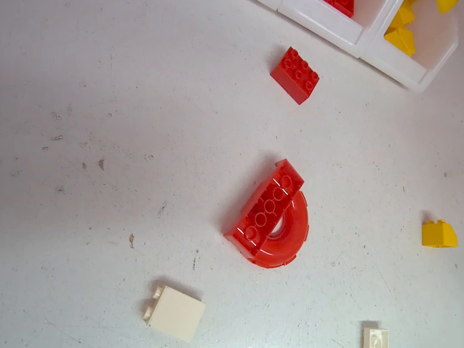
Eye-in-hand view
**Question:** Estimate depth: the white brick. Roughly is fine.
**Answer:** approximately 231 mm

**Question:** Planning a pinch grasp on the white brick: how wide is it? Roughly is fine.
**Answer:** approximately 44 mm

